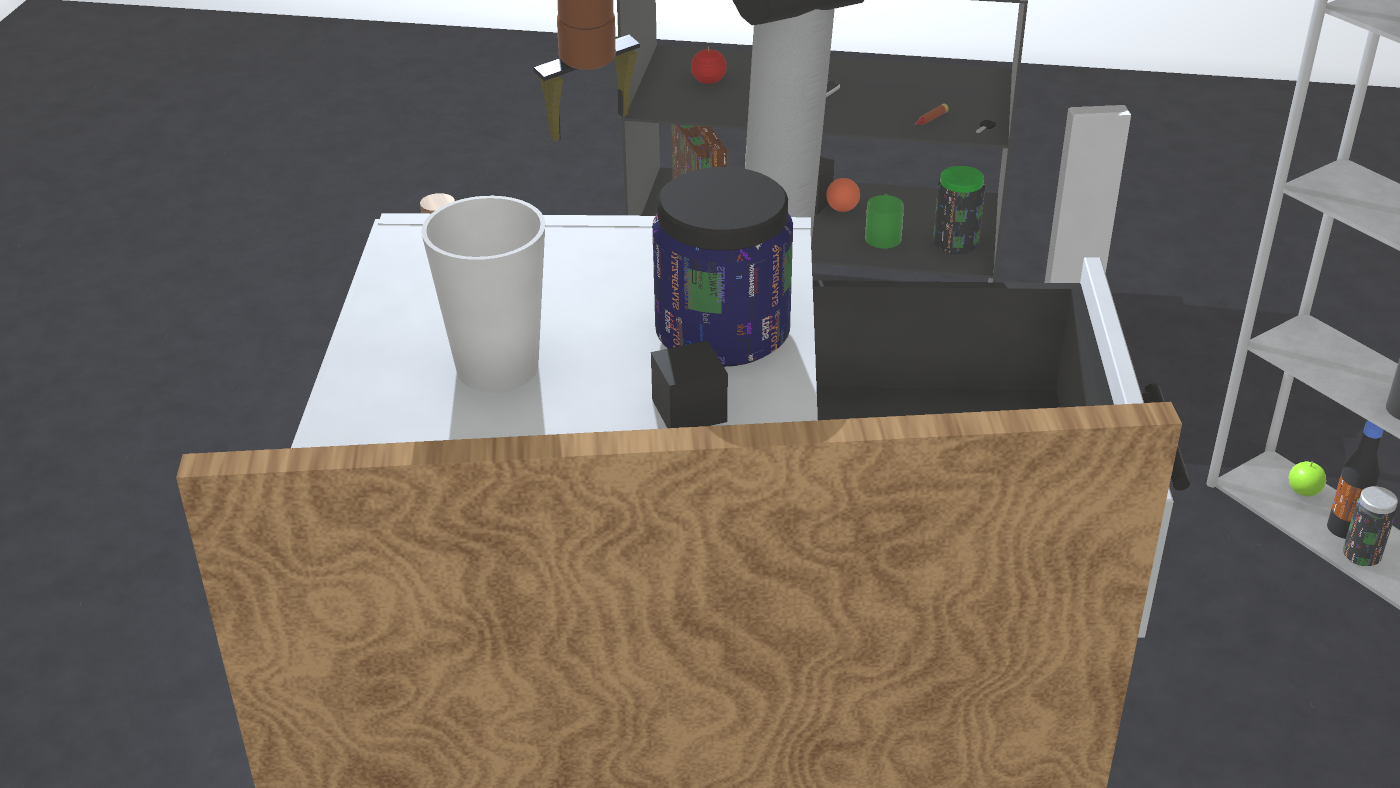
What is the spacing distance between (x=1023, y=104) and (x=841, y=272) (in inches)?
37.49

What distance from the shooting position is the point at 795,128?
1.452 meters

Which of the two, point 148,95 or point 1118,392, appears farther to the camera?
point 148,95

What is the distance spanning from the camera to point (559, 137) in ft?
6.407

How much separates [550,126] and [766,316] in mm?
958

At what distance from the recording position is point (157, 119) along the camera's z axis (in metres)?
4.271

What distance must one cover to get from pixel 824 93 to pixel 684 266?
0.482m

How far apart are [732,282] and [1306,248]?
302.5 cm

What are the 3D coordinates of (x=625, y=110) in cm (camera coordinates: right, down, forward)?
(-8.9, -33.8, 198.7)

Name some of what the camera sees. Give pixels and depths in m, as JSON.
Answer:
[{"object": "cup", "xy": [489, 287], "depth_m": 0.989}]

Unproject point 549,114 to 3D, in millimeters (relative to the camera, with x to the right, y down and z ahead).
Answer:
(-174, -324, 1929)

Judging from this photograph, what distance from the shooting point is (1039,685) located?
102.8cm

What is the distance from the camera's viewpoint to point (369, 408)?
1.034 m

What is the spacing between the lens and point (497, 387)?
1044 millimetres

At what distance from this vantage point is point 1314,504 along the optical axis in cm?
301.0

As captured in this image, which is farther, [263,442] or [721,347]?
[263,442]

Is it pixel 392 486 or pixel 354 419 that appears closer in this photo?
pixel 392 486

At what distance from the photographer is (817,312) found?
122.4cm
